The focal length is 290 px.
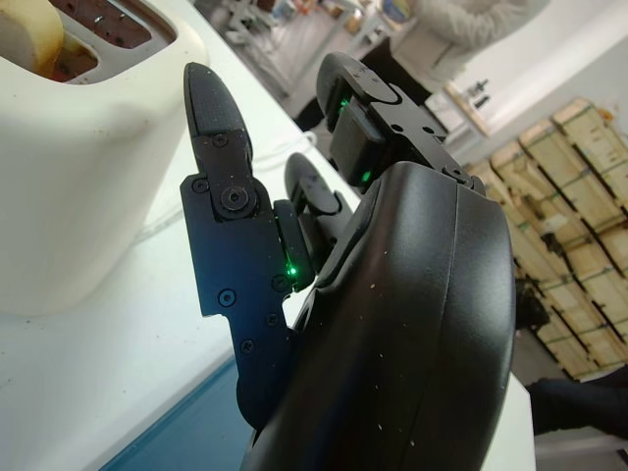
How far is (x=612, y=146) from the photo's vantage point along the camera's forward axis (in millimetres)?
1962

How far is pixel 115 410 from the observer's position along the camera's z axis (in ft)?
0.565

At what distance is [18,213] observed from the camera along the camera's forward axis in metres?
0.098

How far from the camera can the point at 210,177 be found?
77 mm

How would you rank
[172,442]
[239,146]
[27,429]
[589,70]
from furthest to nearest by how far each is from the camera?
1. [589,70]
2. [172,442]
3. [27,429]
4. [239,146]

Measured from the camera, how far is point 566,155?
2101 mm

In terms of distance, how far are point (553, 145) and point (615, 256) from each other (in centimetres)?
90.4

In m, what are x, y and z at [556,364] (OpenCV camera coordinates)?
(2.116, 1.121, 2.411)

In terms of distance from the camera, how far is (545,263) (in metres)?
2.270

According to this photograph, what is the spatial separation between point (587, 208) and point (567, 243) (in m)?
0.283

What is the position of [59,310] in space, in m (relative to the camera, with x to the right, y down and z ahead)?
(-0.146, 0.048, 0.175)

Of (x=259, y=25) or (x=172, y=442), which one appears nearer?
(x=172, y=442)

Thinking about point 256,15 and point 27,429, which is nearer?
point 27,429

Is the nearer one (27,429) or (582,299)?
(27,429)

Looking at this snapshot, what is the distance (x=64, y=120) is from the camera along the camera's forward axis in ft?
0.262

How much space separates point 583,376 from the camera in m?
2.275

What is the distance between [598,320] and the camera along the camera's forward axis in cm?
215.9

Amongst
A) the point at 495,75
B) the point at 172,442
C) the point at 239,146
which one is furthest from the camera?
the point at 495,75

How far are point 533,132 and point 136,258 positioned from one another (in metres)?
2.813

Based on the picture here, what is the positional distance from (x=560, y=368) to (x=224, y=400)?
3.258m

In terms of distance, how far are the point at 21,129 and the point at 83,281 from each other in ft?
0.384

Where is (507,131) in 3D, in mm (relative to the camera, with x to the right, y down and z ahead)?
(1722, -827, 2465)

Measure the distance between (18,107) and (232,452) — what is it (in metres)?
0.220
